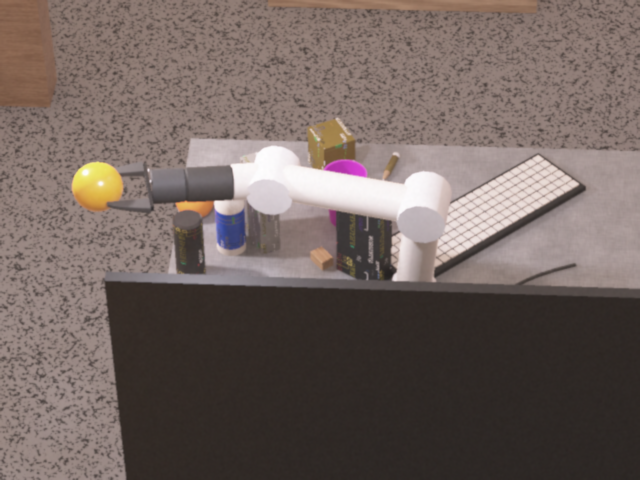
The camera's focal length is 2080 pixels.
* **the box at pixel column 329, row 144 observed depth:** 3.89 m
* **nearer the camera, point column 52, row 143 or the block at pixel column 321, row 258:** The block at pixel column 321, row 258
* **straight-line distance the keyboard at pixel column 498, row 210 to point column 289, row 64:** 1.78 m
* **the can at pixel column 189, row 242 depth from viewpoint:** 3.67 m
